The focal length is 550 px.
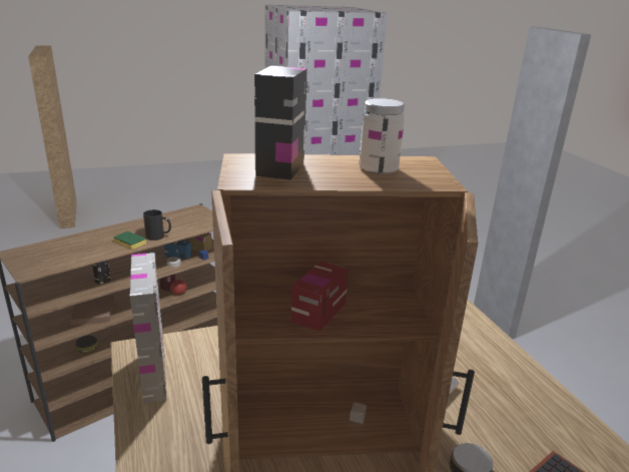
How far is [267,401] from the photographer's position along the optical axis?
1.291m

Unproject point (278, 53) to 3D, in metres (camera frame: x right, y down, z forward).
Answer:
(-0.179, -0.914, 2.806)

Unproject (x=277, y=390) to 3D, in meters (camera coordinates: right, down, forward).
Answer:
(-0.088, 0.371, 1.320)

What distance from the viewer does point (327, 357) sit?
129.0 cm

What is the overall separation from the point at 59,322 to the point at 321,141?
1.518m

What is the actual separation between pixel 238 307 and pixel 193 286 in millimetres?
1456

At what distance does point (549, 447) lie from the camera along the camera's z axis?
1208 millimetres

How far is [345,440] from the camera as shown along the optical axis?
1.190 meters

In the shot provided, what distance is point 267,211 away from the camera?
1121 millimetres

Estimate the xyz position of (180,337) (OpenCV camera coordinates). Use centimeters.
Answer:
(-37.0, 28.0, 152.3)

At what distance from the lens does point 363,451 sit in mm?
1166

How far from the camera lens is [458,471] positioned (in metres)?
1.110

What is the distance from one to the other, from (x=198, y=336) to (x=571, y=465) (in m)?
0.965

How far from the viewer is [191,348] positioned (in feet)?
4.855

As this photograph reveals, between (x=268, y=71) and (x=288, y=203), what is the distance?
0.955ft

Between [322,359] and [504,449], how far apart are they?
1.466ft

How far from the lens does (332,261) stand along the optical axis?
118.2cm
